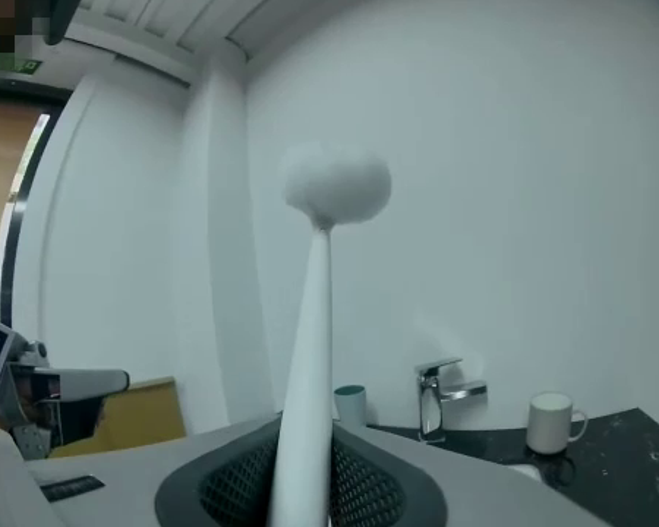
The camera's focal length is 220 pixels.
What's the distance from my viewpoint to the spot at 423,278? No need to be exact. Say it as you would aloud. Five hundred forty-three millimetres
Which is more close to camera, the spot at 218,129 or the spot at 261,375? The spot at 261,375
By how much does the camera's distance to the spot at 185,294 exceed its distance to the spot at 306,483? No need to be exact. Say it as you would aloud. Six hundred ninety-two millimetres
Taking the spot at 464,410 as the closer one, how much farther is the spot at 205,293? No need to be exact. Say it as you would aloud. Two hundred thirty-seven millimetres
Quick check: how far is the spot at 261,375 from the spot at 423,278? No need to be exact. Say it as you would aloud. Six hundred thirty-seven millimetres
